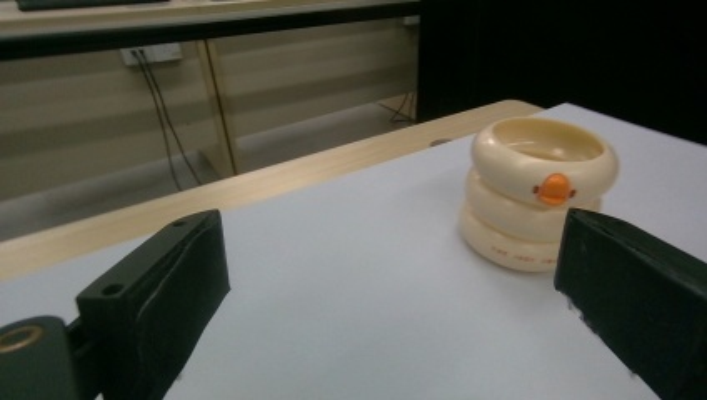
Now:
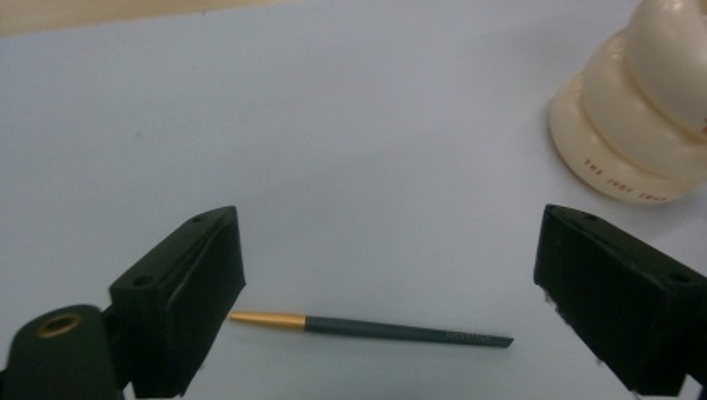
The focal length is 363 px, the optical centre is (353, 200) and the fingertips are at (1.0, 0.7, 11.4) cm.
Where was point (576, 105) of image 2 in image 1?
[472, 217]
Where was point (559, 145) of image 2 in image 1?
[473, 246]
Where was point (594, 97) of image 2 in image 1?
[479, 207]
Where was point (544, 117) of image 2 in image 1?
[459, 233]
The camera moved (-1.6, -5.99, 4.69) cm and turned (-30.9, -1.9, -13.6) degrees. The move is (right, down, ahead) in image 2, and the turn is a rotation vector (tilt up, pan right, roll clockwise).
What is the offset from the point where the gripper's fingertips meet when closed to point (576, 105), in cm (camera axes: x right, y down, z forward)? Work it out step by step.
Same point in image 1: (472, 217)
Lens distortion: small
Without the rotation = (472, 217) rotated by (30.9, 1.9, 13.6) degrees = (517, 42)
Parallax in y = 42 − 105 = -63 px
Pixels from centre = 42 − 200 = -158 px
Depth = (focal length × move down − pixels from centre × move ahead) / parallax = (363 × (-5.99) − (-158) × 4.69) / (-63) = (-2174.37 − (-741.02)) / (-63) = -1433.35 / (-63) = 22.8 cm
Right of the camera = (x − centre x) × depth / focal length = (576 − 353) × 22.8 / 363 = 14.0 cm
Down from the camera = (y − centre y) × depth / focal length = (105 − 200) × 22.8 / 363 = -6.0 cm
Offset = (right, down, depth) − fingertips = (14.0, -6.0, 22.8) − (1.0, 0.7, 11.4) = (13.0, -6.7, 11.4) cm
Between the fingers? no
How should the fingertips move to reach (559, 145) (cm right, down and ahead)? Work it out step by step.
Same point in image 1: (473, 246)
Lens distortion: small
Without the rotation = (473, 246) rotated by (30.9, 1.9, 13.6) degrees = (504, 75)
Parallax in y = 75 − 145 = -70 px
Pixels from centre = 75 − 200 = -125 px
Depth = (focal length × move down − pixels from centre × move ahead) / parallax = (363 × (-5.99) − (-125) × 4.69) / (-70) = (-2174.37 − (-586.25)) / (-70) = -1588.12 / (-70) = 22.7 cm
Right of the camera = (x − centre x) × depth / focal length = (559 − 353) × 22.7 / 363 = 12.9 cm
Down from the camera = (y − centre y) × depth / focal length = (145 − 200) × 22.7 / 363 = -3.4 cm
Offset = (right, down, depth) − fingertips = (12.9, -3.4, 22.7) − (1.0, 0.7, 11.4) = (11.9, -4.1, 11.3) cm
Between the fingers? no
